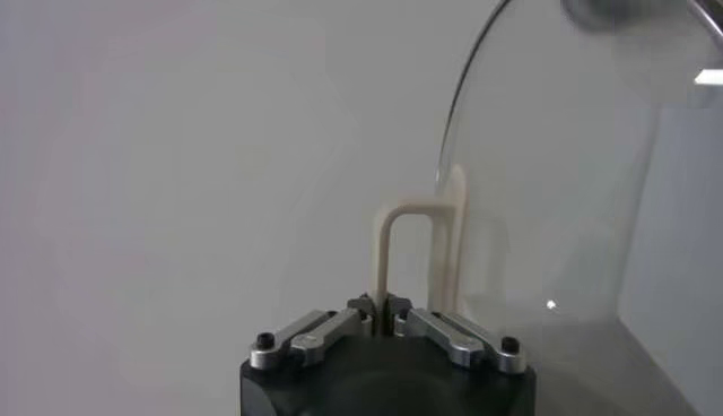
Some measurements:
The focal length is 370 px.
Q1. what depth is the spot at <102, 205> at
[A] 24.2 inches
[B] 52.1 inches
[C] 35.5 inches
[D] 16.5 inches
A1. A

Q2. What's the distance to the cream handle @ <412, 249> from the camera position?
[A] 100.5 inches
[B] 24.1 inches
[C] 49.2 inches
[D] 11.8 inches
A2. B

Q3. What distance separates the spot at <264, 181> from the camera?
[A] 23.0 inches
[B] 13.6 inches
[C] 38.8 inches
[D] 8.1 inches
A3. A

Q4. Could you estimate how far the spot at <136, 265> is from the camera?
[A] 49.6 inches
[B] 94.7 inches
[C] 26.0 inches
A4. C

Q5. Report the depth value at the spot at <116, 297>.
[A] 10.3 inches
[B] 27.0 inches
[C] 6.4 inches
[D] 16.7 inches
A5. B

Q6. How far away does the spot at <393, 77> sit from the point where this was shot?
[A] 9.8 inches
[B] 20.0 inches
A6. B

